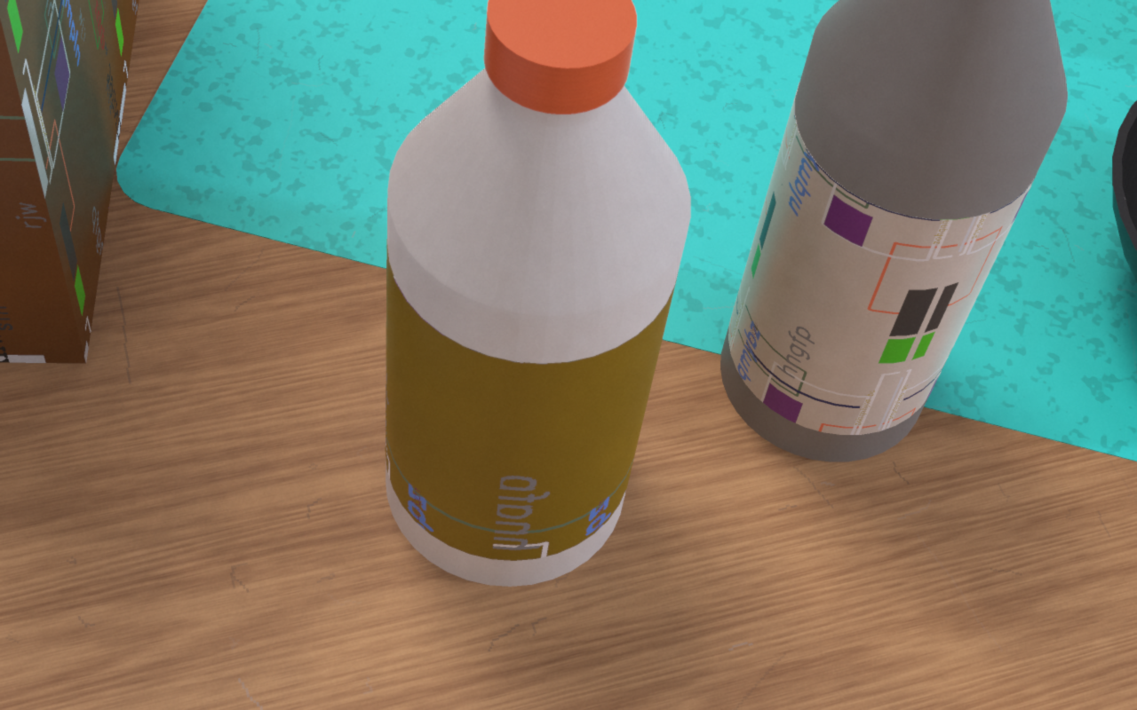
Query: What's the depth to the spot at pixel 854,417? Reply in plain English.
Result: About 470 mm.
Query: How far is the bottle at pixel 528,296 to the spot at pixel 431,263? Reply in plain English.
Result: My estimate is 23 mm.
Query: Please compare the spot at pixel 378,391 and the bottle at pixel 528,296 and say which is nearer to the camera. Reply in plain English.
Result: The bottle at pixel 528,296 is closer.
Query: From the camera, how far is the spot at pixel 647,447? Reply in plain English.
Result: I'd estimate 488 mm.
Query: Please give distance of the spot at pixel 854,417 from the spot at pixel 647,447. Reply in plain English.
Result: Looks like 61 mm.
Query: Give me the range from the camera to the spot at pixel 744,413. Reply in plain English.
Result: The depth is 493 mm.
